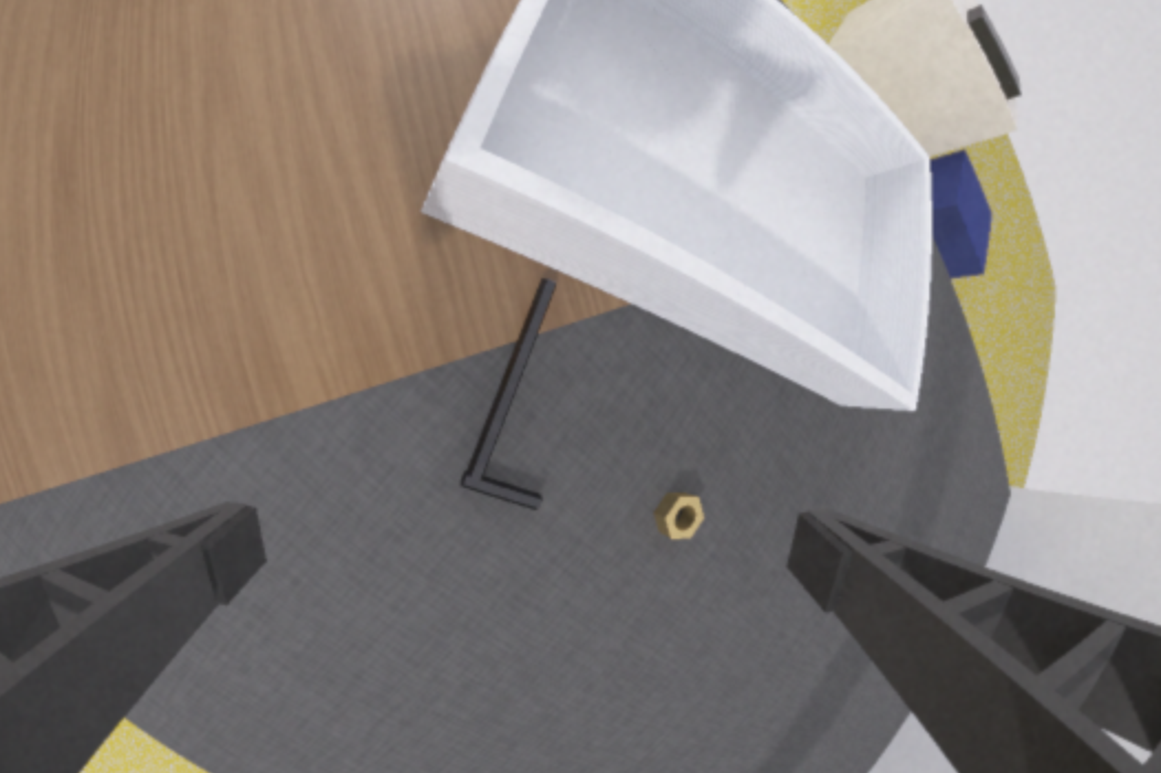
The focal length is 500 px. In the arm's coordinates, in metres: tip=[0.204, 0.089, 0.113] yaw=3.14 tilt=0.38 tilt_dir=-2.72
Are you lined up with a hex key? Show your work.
Hex key: at (502, 409)
Going straight down, the gripper lands at: (434, 451)
Offset right in the picture ≈ 0.024 m
Offset up in the picture ≈ 0.016 m
Picture right, in the arm's axes = (cos(yaw), sin(yaw)) = (cos(3.14), sin(3.14)) = (-1.000, 0.002)
Picture up, in the arm's axes = (-sin(yaw), cos(yaw)) = (-0.002, -1.000)
Move = offset right * picture right + offset up * picture up = 0.024 * (-1.000, 0.002) + 0.016 * (-0.002, -1.000) = (-0.024, -0.016) m
New position = tip + move = (0.204, 0.089) + (-0.024, -0.016) = (0.180, 0.073) m
Length of the move = sqrt((-0.024)^2 + (-0.016)^2) = 0.029 m
Lined up (within 0.02 m)? 0.029 >= 0.02, so no
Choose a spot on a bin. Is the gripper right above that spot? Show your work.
Bin: at (698, 160)
Going straight down, the gripper lands at: (434, 451)
Offset right in the picture ≈ 0.123 m
Offset up in the picture ≈ 0.130 m
Picture right, in the arm's axes = (cos(yaw), sin(yaw)) = (cos(3.14), sin(3.14)) = (-1.000, 0.002)
Picture up, in the arm's axes = (-sin(yaw), cos(yaw)) = (-0.002, -1.000)
Move = offset right * picture right + offset up * picture up = 0.123 * (-1.000, 0.002) + 0.130 * (-0.002, -1.000) = (-0.123, -0.130) m
New position = tip + move = (0.204, 0.089) + (-0.123, -0.130) = (0.081, -0.041) m
Length of the move = sqrt((-0.123)^2 + (-0.130)^2) = 0.179 m
Lined up (within 0.02 m)? 0.179 >= 0.02, so no
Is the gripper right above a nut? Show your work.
Nut: at (685, 520)
Going straight down, the gripper lands at: (434, 451)
Offset right in the picture ≈ 0.112 m
Offset up in the picture ≈ -0.040 m
Picture right, in the arm's axes = (cos(yaw), sin(yaw)) = (cos(3.14), sin(3.14)) = (-1.000, 0.002)
Picture up, in the arm's axes = (-sin(yaw), cos(yaw)) = (-0.002, -1.000)
Move = offset right * picture right + offset up * picture up = 0.112 * (-1.000, 0.002) + (-0.040) * (-0.002, -1.000) = (-0.112, 0.040) m
New position = tip + move = (0.204, 0.089) + (-0.112, 0.040) = (0.092, 0.129) m
Length of the move = sqrt((-0.112)^2 + 0.040^2) = 0.119 m
Lined up (within 0.02 m)? 0.119 >= 0.02, so no
